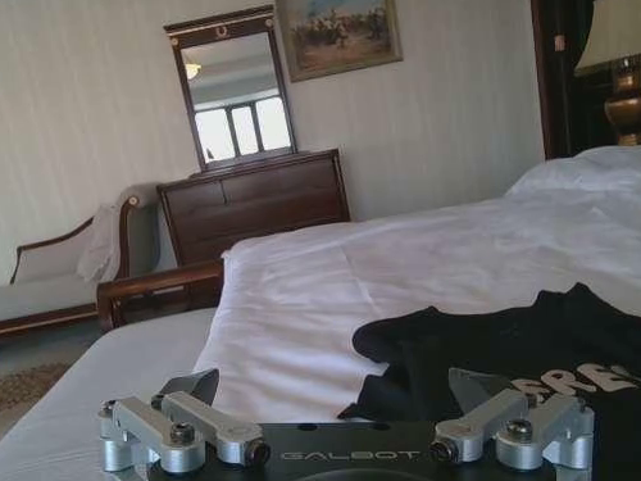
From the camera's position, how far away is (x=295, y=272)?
1.187m

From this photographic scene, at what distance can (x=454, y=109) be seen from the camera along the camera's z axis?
12.060 ft

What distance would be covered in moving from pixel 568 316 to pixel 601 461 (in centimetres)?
27.9

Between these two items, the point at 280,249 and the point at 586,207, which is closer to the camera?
the point at 586,207

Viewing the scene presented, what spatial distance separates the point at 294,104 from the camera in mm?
3581

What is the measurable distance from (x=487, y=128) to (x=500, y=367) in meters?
3.454

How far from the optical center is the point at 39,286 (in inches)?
121.51

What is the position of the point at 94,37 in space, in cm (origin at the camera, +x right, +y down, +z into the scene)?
(-151.8, -135.9, 340.2)

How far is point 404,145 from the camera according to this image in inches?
145.14

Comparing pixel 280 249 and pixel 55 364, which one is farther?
pixel 55 364

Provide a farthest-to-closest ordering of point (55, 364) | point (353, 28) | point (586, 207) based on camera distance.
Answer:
point (353, 28) > point (55, 364) > point (586, 207)

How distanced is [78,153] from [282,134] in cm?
142.7

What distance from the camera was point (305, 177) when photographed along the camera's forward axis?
3191 mm

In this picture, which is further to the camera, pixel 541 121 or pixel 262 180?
pixel 541 121

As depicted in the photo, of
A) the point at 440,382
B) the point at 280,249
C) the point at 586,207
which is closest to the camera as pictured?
the point at 440,382

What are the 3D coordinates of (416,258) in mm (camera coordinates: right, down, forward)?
(203, 39, 1084)

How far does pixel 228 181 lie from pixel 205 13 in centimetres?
121.2

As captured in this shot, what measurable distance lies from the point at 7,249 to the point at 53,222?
39.2 cm

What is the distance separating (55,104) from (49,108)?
0.171ft

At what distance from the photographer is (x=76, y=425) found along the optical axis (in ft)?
3.257

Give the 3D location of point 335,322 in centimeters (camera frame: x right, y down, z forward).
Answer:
(2.3, 13.0, 79.7)

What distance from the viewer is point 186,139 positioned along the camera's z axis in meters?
3.551

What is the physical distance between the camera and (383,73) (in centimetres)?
360.1
